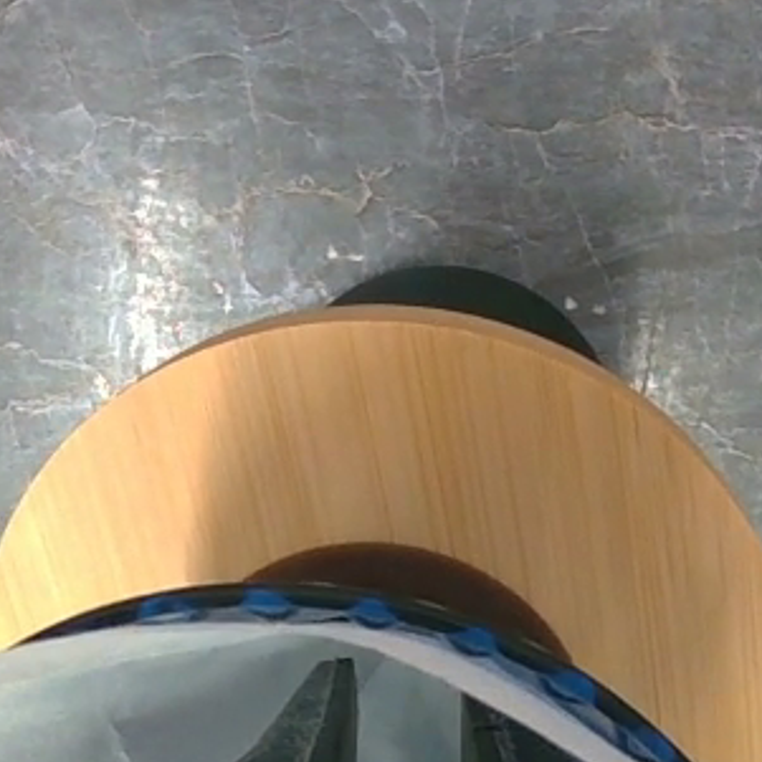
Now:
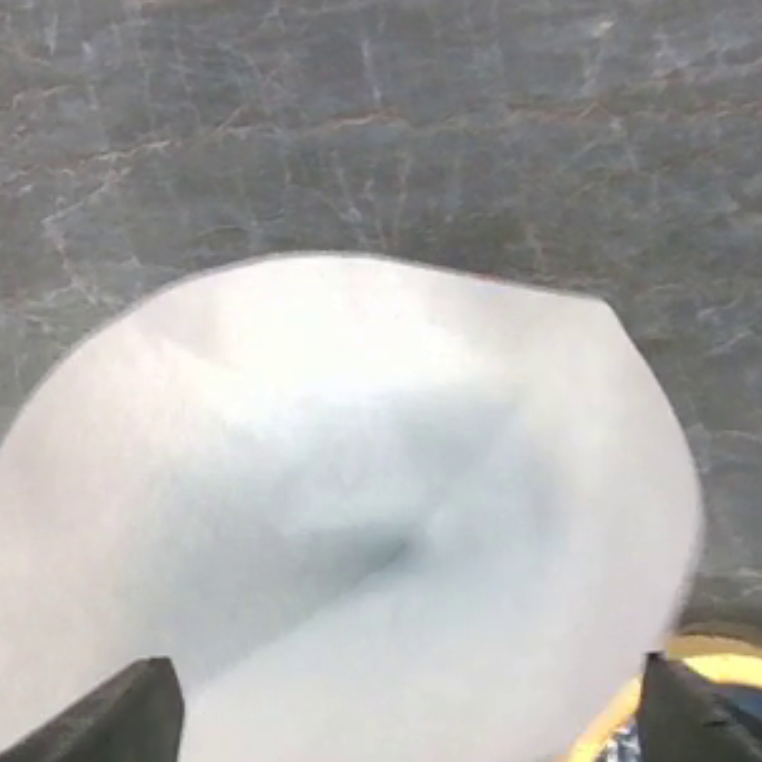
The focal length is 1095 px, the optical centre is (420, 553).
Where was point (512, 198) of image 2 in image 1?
out of view
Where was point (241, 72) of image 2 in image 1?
out of view
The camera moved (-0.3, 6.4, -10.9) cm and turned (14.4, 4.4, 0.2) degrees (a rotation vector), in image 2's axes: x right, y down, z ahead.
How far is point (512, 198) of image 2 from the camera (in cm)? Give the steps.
Same point in image 1: out of view, so can't triangulate
Estimated depth ≈ 38.1 cm
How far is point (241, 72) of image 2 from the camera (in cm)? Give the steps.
Same point in image 1: out of view, so can't triangulate
Estimated depth ≈ 37.7 cm
